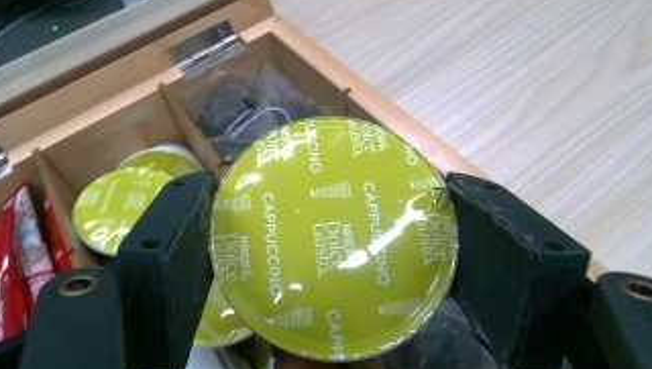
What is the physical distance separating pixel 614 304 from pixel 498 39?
0.312 meters

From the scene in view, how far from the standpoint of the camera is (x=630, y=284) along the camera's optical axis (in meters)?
0.069

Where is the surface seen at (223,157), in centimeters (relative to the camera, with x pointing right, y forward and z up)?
(-4.6, 19.6, 1.2)

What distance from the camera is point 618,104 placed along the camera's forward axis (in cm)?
28.9

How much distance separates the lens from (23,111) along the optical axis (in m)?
0.208

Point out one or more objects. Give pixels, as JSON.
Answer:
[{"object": "round green coffee capsule", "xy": [333, 237]}]

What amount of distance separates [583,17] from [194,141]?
303 millimetres

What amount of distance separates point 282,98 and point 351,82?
1.43 inches

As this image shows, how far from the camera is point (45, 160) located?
210mm

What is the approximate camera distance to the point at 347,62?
1.111 ft

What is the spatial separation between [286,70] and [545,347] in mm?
204

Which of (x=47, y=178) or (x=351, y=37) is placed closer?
(x=47, y=178)

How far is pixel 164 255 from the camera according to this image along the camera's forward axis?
0.067 metres

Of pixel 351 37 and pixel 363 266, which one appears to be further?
pixel 351 37

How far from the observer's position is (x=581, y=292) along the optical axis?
0.073 meters

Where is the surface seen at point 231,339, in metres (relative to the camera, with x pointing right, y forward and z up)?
(-0.032, 0.145, -0.051)

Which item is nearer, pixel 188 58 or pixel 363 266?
pixel 363 266

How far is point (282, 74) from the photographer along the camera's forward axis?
25.2 cm
